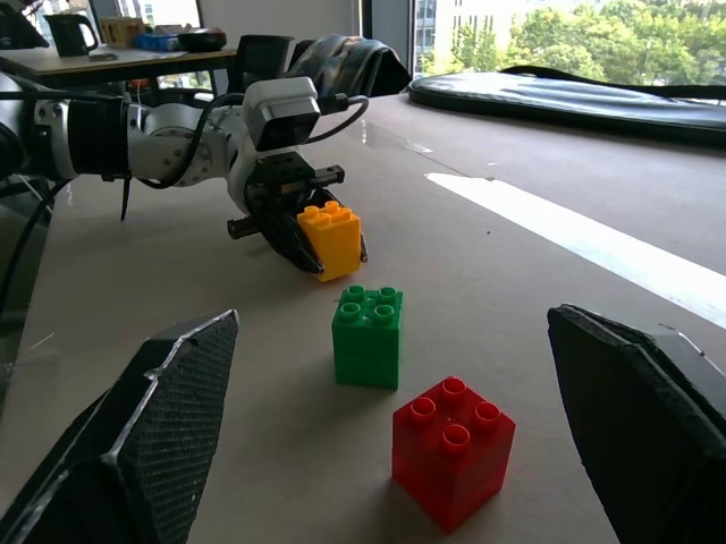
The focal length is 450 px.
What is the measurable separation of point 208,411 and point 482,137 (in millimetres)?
562

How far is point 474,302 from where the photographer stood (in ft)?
0.886

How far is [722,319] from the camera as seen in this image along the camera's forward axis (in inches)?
9.46

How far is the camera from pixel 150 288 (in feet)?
0.991

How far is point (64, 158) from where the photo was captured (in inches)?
12.95

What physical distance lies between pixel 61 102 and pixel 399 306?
0.297 meters

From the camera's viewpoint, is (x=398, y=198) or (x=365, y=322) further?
(x=398, y=198)

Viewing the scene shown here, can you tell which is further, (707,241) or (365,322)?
(707,241)

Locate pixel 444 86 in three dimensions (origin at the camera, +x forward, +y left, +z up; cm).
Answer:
(73.3, -14.4, 30.9)

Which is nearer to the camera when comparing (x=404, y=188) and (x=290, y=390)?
(x=290, y=390)

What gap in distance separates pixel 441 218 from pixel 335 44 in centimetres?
78.7

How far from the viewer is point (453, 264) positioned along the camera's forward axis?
0.307m

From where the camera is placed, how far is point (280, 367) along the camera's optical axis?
23.2 centimetres

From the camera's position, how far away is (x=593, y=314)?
89 mm

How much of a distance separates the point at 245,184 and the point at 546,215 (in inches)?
9.41

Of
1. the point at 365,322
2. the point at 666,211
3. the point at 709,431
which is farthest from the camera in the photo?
the point at 666,211

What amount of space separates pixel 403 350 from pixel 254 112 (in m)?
0.179

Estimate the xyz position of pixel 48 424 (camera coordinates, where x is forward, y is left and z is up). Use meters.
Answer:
(0.205, 0.144, -0.070)

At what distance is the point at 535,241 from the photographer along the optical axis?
327mm

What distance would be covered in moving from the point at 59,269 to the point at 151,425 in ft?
1.075

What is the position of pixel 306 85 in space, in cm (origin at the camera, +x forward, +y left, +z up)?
(29.9, 3.4, 12.7)

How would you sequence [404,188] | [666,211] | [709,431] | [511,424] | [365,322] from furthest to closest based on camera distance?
[404,188] → [666,211] → [365,322] → [511,424] → [709,431]

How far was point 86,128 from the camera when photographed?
330mm
